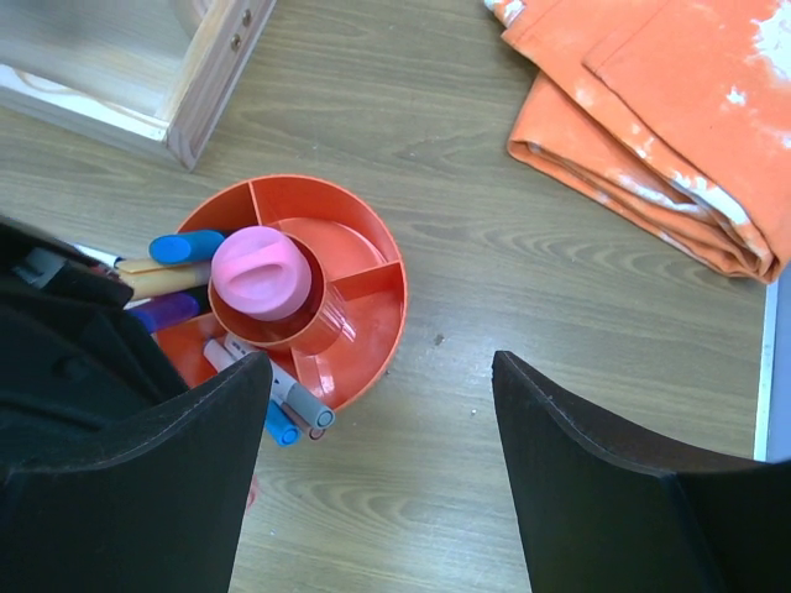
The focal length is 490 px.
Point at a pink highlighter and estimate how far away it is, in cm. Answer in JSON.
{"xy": [257, 269], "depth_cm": 21.7}
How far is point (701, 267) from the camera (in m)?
0.382
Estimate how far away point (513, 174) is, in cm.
39.6
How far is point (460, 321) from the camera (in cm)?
37.4
